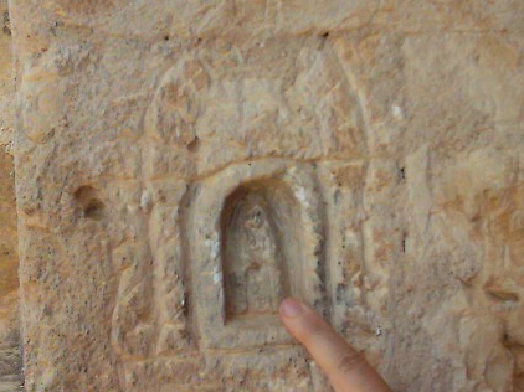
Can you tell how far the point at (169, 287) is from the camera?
49.8 cm.
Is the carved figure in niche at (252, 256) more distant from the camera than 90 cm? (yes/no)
No.
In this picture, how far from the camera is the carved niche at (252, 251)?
51.6 cm.
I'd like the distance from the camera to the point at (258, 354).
50.8 cm.
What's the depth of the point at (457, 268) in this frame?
52.0 cm.
